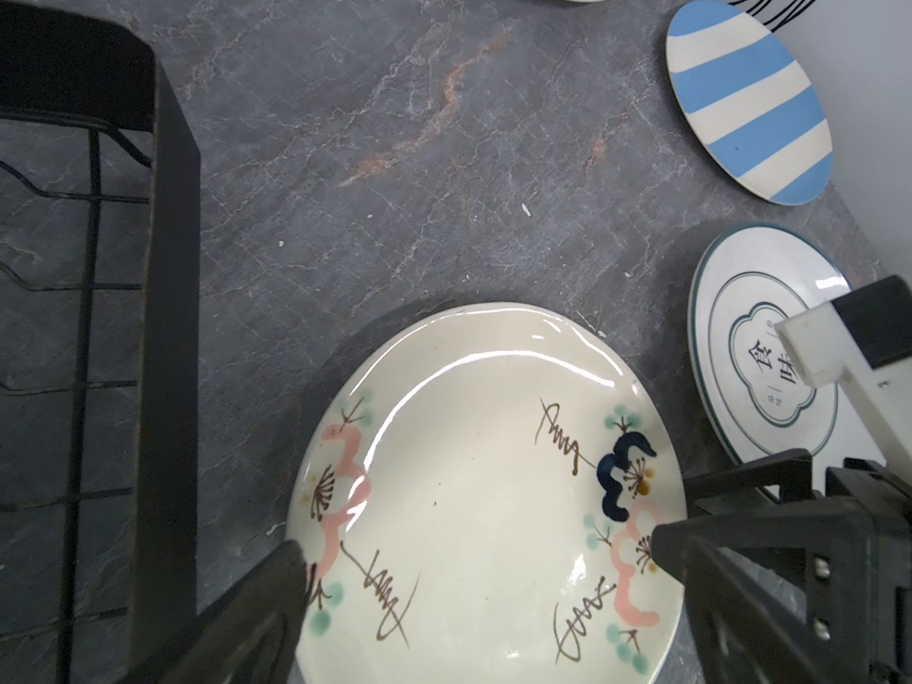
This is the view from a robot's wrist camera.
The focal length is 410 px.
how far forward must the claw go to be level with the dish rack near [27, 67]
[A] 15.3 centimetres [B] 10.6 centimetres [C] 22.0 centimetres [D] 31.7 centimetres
[B]

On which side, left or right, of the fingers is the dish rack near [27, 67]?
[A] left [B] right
[A]

